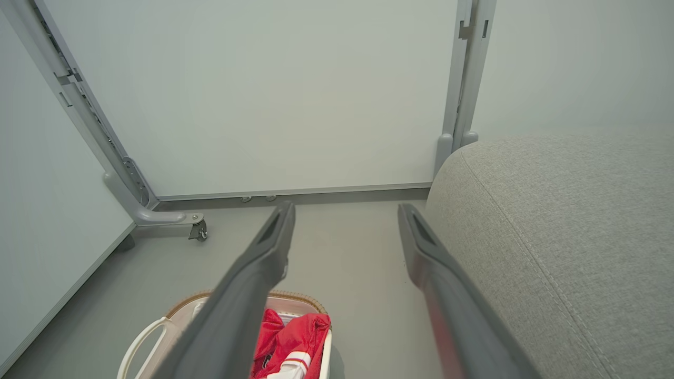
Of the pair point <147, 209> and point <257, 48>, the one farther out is point <147, 209>.
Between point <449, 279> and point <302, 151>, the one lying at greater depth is point <302, 151>.
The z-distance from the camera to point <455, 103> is 66.0 cm.
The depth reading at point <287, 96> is 66.8 cm.
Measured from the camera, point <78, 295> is 66.8 cm away.
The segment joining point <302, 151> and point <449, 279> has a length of 70.8 cm.
